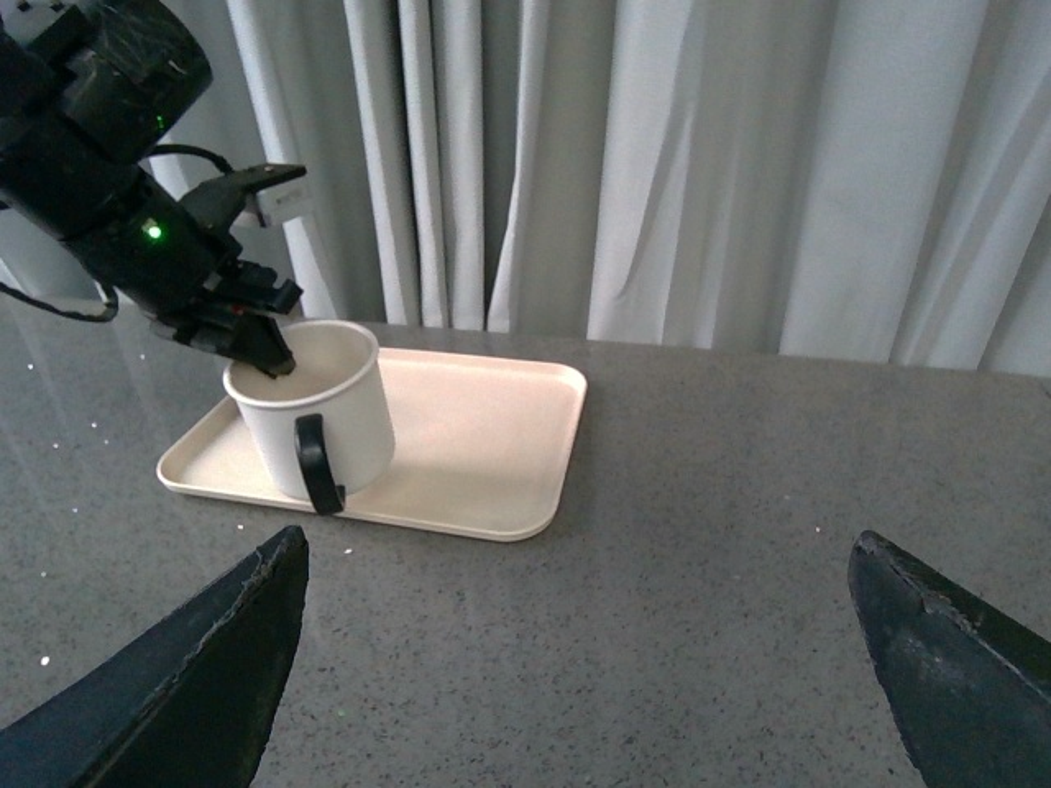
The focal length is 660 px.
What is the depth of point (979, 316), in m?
0.568
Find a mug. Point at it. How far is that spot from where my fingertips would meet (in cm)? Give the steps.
Where the fingertips would meet: at (577, 548), depth ~ 10.0 cm
Mug: at (319, 419), depth ~ 39.5 cm
Forward = object depth - fingertip depth = 39.5 - 10.0 = 29.5 cm
Right of the fingertips ~ -13.3 cm
Down from the fingertips ~ -1.2 cm
Straight-line distance = sqrt(forward**2 + right**2 + down**2) = sqrt(29.5**2 + (-13.3)**2 + (-1.2)**2) = 32.4 cm
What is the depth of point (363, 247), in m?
0.701
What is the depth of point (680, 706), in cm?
33.3
